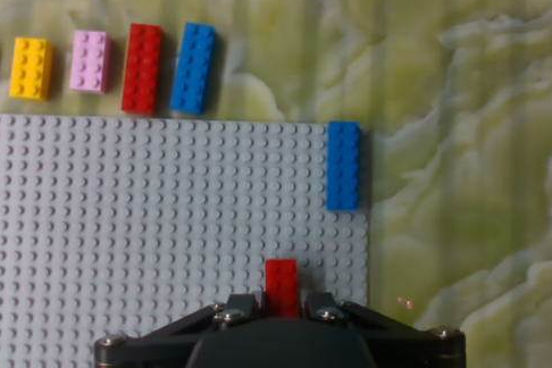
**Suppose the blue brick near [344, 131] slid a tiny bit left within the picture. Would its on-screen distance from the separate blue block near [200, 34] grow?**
no

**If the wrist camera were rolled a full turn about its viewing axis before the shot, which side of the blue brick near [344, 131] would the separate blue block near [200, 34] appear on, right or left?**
left

